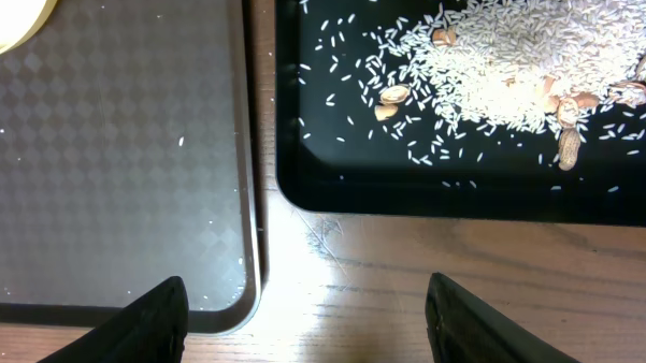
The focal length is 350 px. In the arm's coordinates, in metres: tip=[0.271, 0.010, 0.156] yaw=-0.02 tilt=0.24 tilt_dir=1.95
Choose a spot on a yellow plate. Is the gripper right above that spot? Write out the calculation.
Yellow plate: at (5, 12)
Going straight down, the gripper lands at: (322, 179)
Error right in the image ~ -0.231 m
Error up in the image ~ 0.119 m
Image right, in the arm's axes = (cos(yaw), sin(yaw)) = (cos(-0.02), sin(-0.02)) = (1.000, -0.020)
Image up, in the arm's axes = (-sin(yaw), cos(yaw)) = (0.020, 1.000)
Move = error right * image right + error up * image up = -0.231 * (1.000, -0.020) + 0.119 * (0.020, 1.000) = (-0.229, 0.124) m
Target = tip + move = (0.271, 0.010) + (-0.229, 0.124) = (0.042, 0.134) m
Length of the move = sqrt((-0.229)**2 + 0.124**2) = 0.260 m
Lined up (within 0.02 m)? 0.260 >= 0.02, so no
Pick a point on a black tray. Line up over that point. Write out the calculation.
Black tray: at (357, 175)
Going straight down, the gripper lands at: (322, 179)
Error right in the image ~ 0.025 m
Error up in the image ~ 0.002 m
Image right, in the arm's axes = (cos(yaw), sin(yaw)) = (cos(-0.02), sin(-0.02)) = (1.000, -0.020)
Image up, in the arm's axes = (-sin(yaw), cos(yaw)) = (0.020, 1.000)
Move = error right * image right + error up * image up = 0.025 * (1.000, -0.020) + 0.002 * (0.020, 1.000) = (0.025, 0.002) m
Target = tip + move = (0.271, 0.010) + (0.025, 0.002) = (0.296, 0.012) m
Length of the move = sqrt(0.025**2 + 0.002**2) = 0.025 m
Lined up before the move (within 0.02 m)? 0.025 >= 0.02, so no
